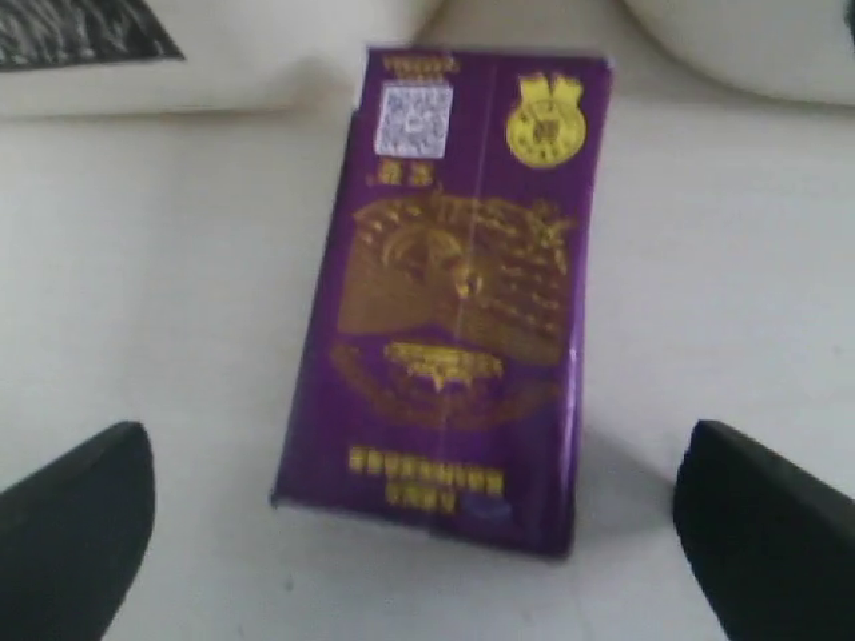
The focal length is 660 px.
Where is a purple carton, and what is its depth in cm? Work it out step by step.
Position in the image: (454, 295)
Opposite edges: (420, 526), (514, 53)
Apparent span = √((514 − 420)² + (526 − 53)²) = 482 px
True span ≈ 8.3 cm
Depth = focal length × true span ÷ apparent span = 660 × 8.3 ÷ 482 = 11.4 cm
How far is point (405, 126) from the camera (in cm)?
12.2
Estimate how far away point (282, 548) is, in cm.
13.4
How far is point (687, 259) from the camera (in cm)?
13.9
